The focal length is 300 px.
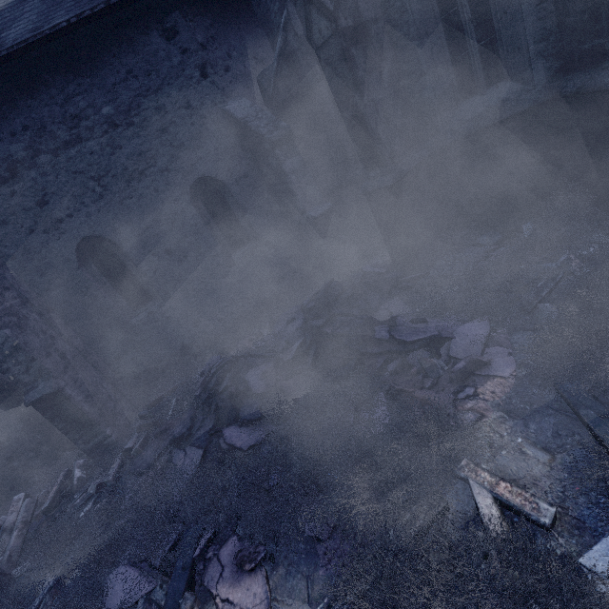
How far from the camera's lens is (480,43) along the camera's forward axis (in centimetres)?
515

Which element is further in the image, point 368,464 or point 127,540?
point 127,540

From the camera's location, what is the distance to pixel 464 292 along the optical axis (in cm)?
522

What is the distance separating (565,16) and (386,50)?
2443 millimetres

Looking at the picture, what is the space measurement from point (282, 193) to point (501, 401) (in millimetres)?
6045

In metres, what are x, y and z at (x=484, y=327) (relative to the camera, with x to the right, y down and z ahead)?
(2.56, 0.33, 4.33)

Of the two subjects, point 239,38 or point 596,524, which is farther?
point 239,38

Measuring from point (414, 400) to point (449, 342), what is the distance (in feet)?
3.96

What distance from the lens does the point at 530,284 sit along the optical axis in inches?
191

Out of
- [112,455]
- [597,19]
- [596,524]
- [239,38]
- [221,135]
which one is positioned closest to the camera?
[596,524]

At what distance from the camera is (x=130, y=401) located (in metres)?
7.73

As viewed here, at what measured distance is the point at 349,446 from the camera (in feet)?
12.1

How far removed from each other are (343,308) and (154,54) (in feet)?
21.6

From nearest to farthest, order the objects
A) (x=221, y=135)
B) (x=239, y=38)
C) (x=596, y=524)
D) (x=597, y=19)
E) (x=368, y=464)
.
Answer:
(x=596, y=524)
(x=368, y=464)
(x=597, y=19)
(x=221, y=135)
(x=239, y=38)

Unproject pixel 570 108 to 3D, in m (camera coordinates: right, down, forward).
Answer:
(4.02, -2.97, 4.60)

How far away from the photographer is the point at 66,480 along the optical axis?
20.6 ft

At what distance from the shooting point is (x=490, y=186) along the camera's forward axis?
5691 mm

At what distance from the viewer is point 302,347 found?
5.50m

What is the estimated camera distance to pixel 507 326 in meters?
4.10

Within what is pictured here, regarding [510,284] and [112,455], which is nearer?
[510,284]

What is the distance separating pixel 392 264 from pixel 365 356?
309 centimetres

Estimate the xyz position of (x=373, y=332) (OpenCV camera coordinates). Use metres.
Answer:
(1.14, 0.46, 5.01)

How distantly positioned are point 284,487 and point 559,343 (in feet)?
11.8
